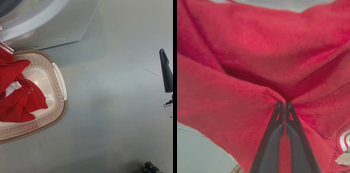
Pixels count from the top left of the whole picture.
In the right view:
### In this picture, how far from the camera is pixel (216, 164) (meters)?
0.29m

### Tell me the distance from the camera to pixel (229, 162). [meters]
0.28m

### Tell me how far into the scene pixel (226, 164) sits, measured from the camera. [meters]
0.28m

### If you stretched a string from pixel (187, 156) straight to pixel (226, 164), how long would it be (meters)?
0.11m

### What depth would a depth sensor at the camera report for pixel (187, 156) (meters)?
0.31m

### I'm checking: pixel (203, 141) further than 0.2m from the camera?
yep

